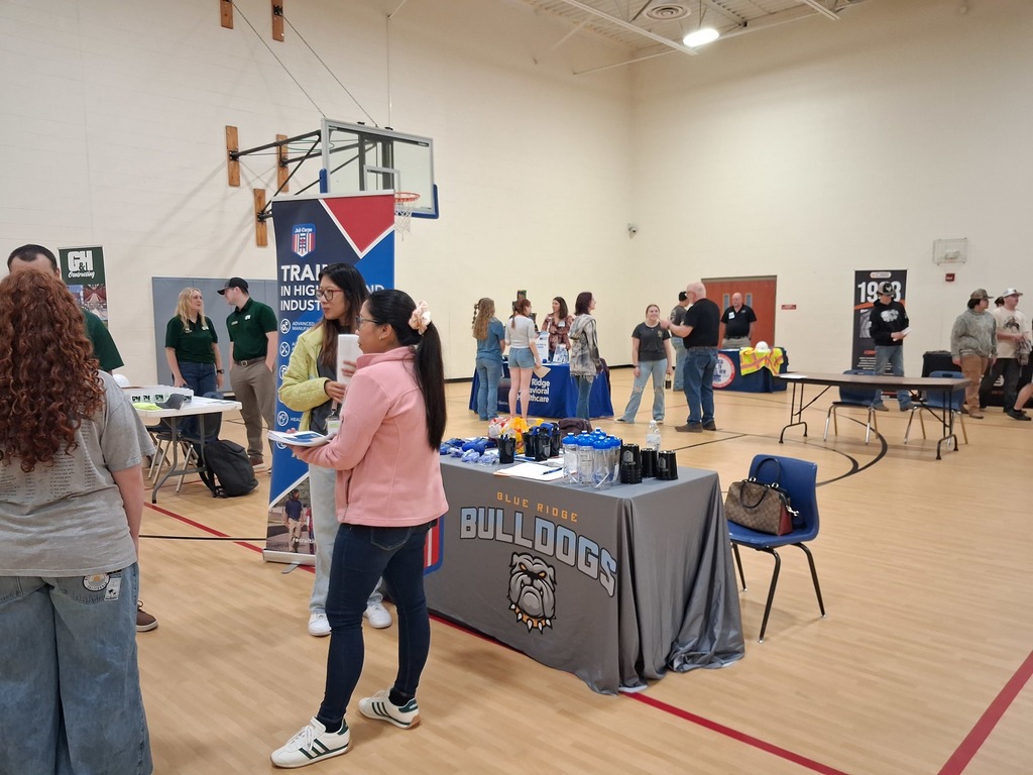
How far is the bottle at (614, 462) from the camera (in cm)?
346.0
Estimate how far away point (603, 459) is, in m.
3.323
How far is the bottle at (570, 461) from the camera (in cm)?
334.7
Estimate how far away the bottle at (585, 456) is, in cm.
342.2
